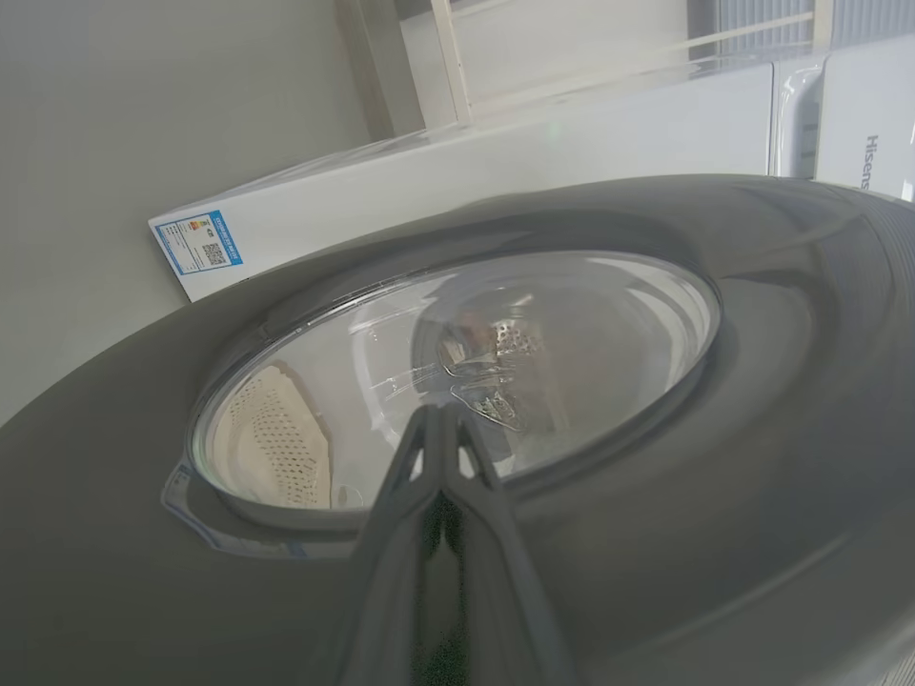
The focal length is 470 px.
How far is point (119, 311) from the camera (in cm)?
52.3
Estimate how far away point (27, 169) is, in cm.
44.8
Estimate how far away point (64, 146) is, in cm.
48.3
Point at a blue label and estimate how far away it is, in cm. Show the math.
Location: (199, 241)
Endpoints: (191, 217), (205, 272)
Span in the image = √((205 - 191)² + (272 - 217)²) = 57 px
Real span ≈ 7.2 cm
Depth = focal length × real span / span in the image = 470 × 7.2 / 57 = 59.4 cm
